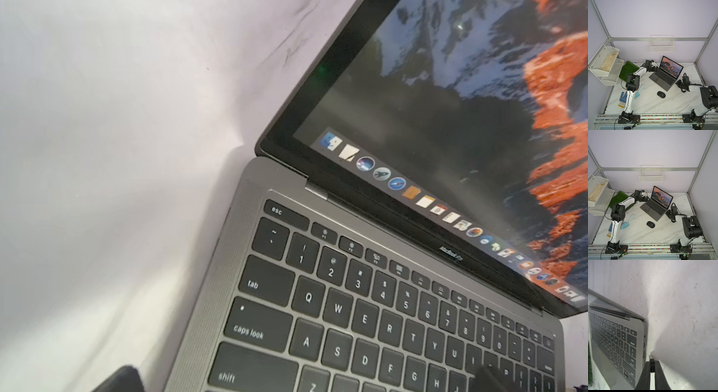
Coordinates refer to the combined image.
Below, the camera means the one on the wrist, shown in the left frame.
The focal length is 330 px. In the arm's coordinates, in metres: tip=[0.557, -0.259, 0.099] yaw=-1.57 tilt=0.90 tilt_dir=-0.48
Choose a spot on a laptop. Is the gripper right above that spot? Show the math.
Laptop: pixel (359, 340)
Spot straight below the gripper: (239, 357)
Error right in the picture ≈ 0.066 m
Error up in the picture ≈ 0.004 m
Picture right, in the arm's axes = (cos(yaw), sin(yaw)) = (cos(-1.57), sin(-1.57)) = (0.001, -1.000)
Picture up, in the arm's axes = (-sin(yaw), cos(yaw)) = (1.000, 0.001)
Move = error right * picture right + error up * picture up = 0.066 * (0.001, -1.000) + 0.004 * (1.000, 0.001) = (0.004, -0.066) m
Goal = tip + move = (0.557, -0.259) + (0.004, -0.066) = (0.561, -0.325) m
Distance to move = sqrt(0.004^2 + (-0.066)^2) = 0.066 m
Lined up (within 0.02 m)? 0.066 >= 0.02, so no
